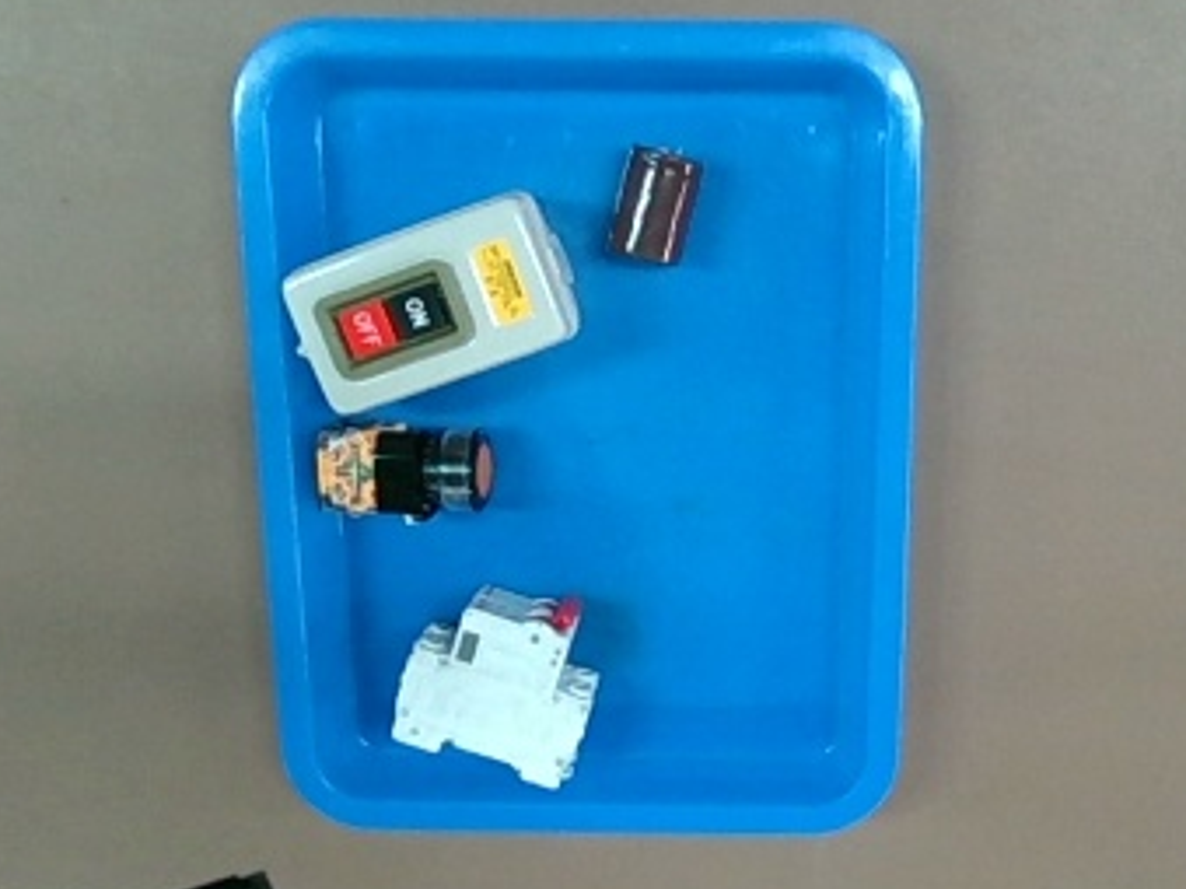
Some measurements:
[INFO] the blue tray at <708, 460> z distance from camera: 58 cm
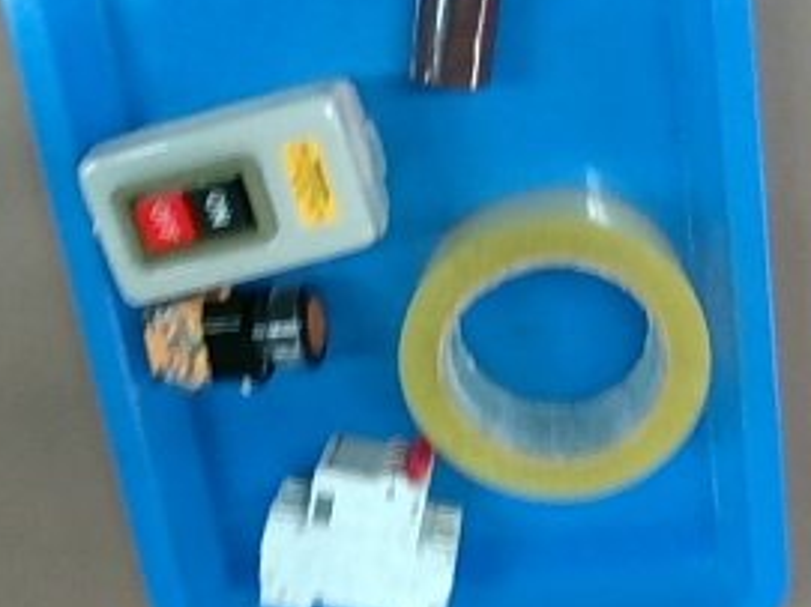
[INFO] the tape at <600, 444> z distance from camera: 44 cm
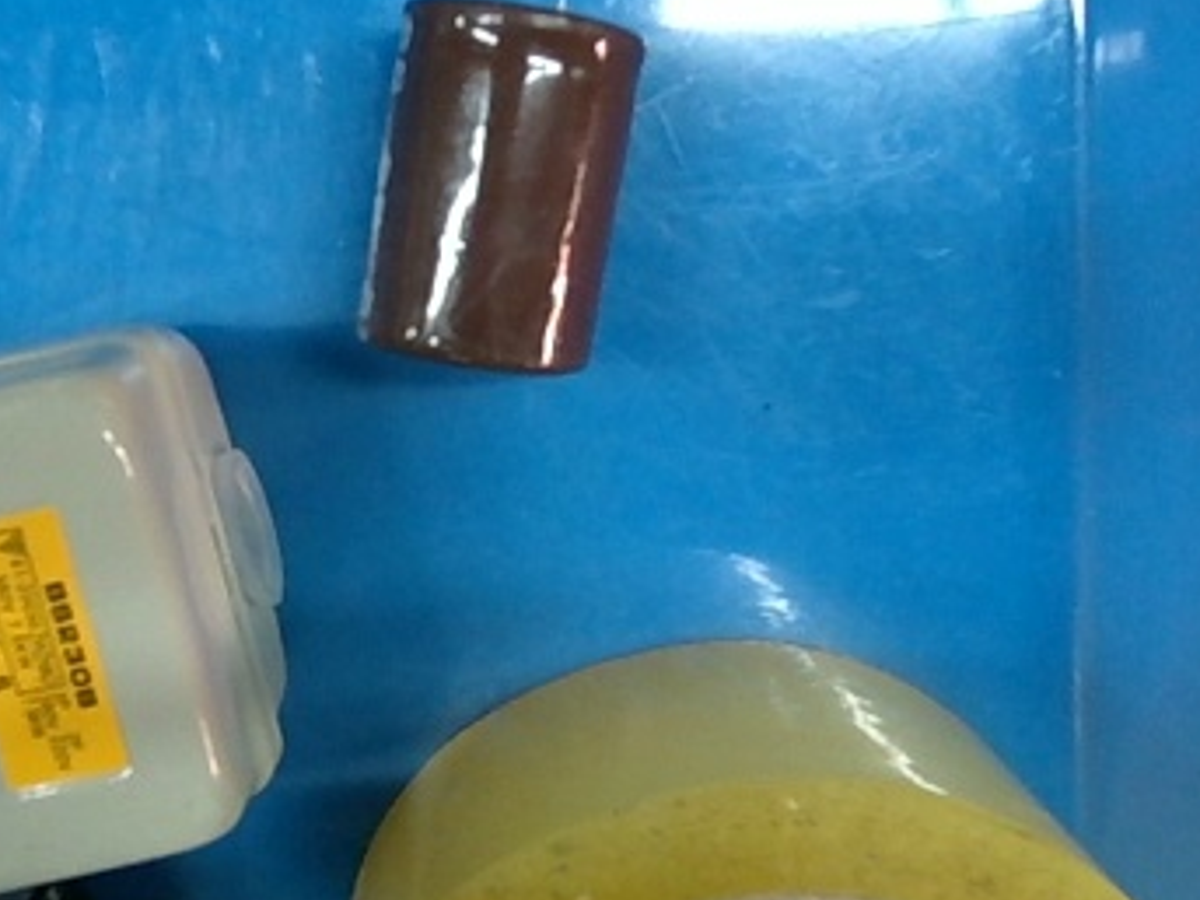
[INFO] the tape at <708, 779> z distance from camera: 15 cm
